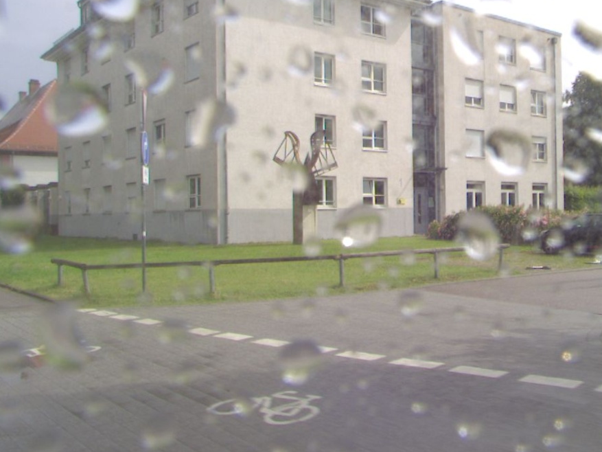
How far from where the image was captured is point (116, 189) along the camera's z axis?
127ft

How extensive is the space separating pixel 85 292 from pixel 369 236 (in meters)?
20.8

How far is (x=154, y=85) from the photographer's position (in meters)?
34.0

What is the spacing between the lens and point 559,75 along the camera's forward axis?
40410 millimetres

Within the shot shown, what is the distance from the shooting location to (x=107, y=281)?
50.2ft

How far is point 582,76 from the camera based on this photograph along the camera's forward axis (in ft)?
231

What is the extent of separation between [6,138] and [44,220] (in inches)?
739

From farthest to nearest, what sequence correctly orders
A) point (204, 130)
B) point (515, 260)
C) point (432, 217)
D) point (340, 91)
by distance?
1. point (432, 217)
2. point (340, 91)
3. point (204, 130)
4. point (515, 260)

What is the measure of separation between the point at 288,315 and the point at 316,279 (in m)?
5.00

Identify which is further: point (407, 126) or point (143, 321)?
point (407, 126)

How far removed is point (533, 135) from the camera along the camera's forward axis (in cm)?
3906

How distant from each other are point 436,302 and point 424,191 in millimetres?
24556

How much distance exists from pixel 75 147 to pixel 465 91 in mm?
24694

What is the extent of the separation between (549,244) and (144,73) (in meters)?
21.9

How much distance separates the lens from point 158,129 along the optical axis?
34.1m

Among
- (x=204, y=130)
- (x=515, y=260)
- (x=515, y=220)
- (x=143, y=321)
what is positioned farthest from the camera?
(x=204, y=130)

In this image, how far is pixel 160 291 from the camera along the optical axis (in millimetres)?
13364

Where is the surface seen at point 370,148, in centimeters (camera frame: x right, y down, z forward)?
(339, -363, 3260)

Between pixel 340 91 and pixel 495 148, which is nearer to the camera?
pixel 340 91

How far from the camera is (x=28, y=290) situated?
47.8 ft

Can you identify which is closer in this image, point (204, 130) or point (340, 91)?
point (204, 130)

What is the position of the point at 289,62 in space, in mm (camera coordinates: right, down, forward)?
(-456, -6915, 29870)

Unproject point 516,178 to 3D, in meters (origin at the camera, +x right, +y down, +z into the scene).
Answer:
(12.66, -2.65, 38.19)
